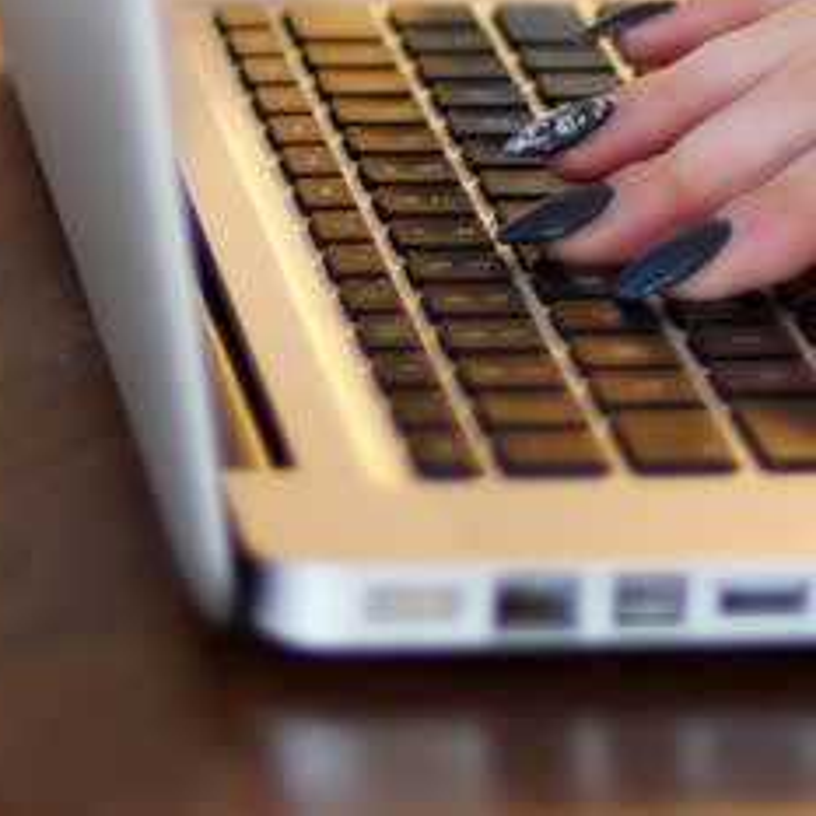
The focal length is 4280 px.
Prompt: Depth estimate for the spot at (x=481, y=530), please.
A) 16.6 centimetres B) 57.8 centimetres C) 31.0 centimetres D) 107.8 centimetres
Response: B

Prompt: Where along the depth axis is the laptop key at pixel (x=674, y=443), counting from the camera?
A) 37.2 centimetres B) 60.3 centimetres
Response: B

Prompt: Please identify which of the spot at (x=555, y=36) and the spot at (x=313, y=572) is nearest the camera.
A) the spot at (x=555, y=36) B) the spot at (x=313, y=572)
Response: B

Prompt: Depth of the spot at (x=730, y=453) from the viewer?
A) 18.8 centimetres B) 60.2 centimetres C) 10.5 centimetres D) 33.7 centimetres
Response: B

